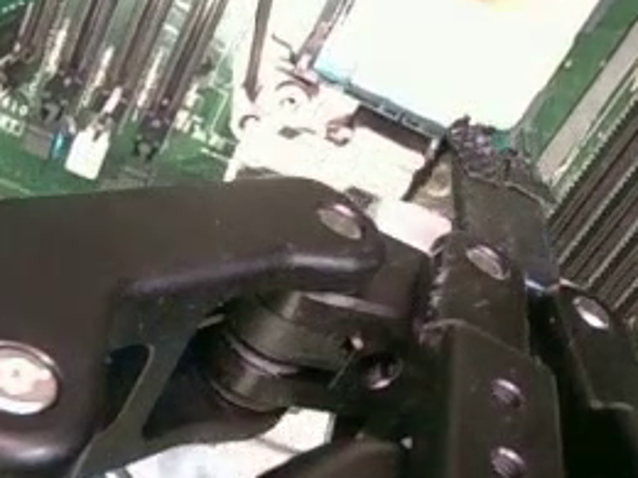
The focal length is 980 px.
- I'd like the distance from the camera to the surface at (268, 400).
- around 11.0 cm
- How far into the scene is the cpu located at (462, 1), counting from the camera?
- around 19.2 cm
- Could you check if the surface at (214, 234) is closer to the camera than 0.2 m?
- yep
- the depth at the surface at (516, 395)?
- around 9.2 cm
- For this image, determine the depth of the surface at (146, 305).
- around 8.9 cm
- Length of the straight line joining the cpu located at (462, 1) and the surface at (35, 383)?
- around 14.1 cm
